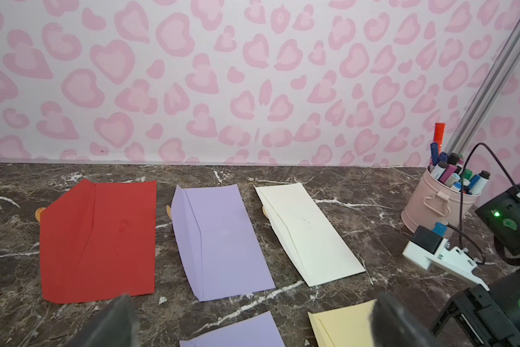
lateral offset of the yellow envelope @ (342, 331) from the gripper fingers? Roughly is fine. Don't use digits. Answer: twelve centimetres to the right
Left/right offset of the red envelope @ (96, 226) with respect to the end effector? Roughly is fine. Don't use digits. Answer: twenty-four centimetres to the left
32 centimetres forward along the gripper axis — would that still leave it short of the yellow envelope @ (342, 331)? Answer: no
By how much should the gripper move forward to bring its tips level with the red envelope @ (96, 226)? Roughly is fine. Don't use digits. Answer: twenty-eight centimetres
